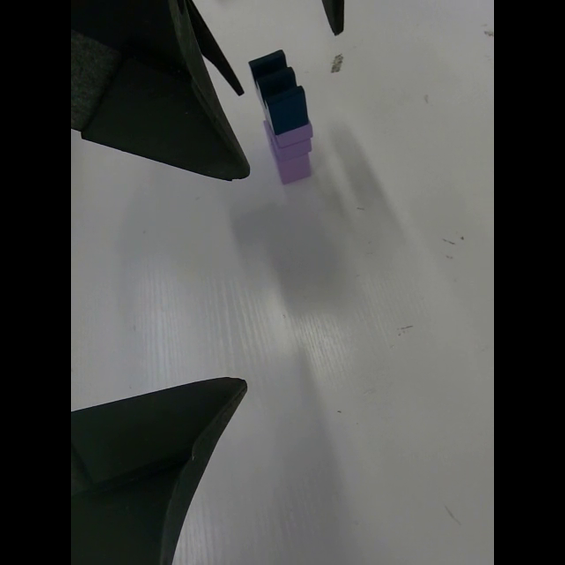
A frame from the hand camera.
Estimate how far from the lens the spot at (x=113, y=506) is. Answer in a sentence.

The z-distance from the camera to the spot at (x=113, y=506) is 6.1 cm.

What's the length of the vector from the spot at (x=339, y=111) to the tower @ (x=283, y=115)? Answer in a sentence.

The segment joining the spot at (x=339, y=111) and the tower @ (x=283, y=115) has a length of 12.3 cm.

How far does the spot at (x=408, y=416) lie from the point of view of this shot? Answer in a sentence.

In this image, the depth of the spot at (x=408, y=416) is roughly 24.1 cm.

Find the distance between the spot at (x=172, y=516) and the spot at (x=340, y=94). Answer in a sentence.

The distance from the spot at (x=172, y=516) to the spot at (x=340, y=94) is 41.0 cm.

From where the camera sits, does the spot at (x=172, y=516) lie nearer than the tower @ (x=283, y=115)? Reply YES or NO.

YES

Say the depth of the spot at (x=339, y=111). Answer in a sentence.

The spot at (x=339, y=111) lies at roughly 36.6 cm from the camera.

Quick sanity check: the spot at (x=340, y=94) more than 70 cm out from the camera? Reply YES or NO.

NO

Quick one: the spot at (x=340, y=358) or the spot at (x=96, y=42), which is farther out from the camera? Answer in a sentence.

Out of the spot at (x=96, y=42) and the spot at (x=340, y=358), the one further from the camera is the spot at (x=340, y=358).

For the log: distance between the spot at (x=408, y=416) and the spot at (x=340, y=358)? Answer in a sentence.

The segment joining the spot at (x=408, y=416) and the spot at (x=340, y=358) has a length of 6.2 cm.

